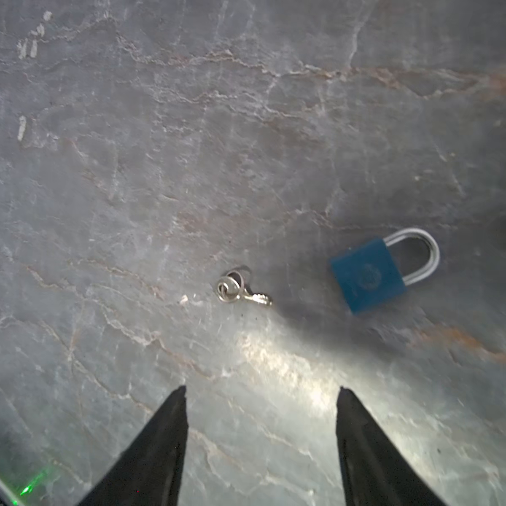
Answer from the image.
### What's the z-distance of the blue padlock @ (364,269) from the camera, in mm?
Approximately 120mm

